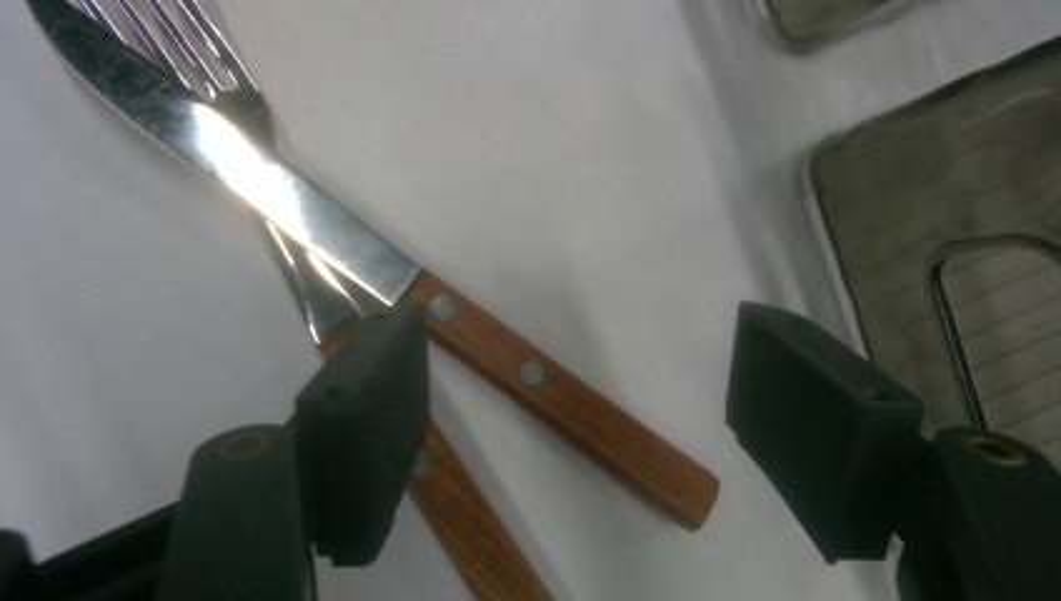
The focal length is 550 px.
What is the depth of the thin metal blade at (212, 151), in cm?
13.0
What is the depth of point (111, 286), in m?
0.131
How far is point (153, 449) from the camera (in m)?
0.134
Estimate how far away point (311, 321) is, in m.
0.137
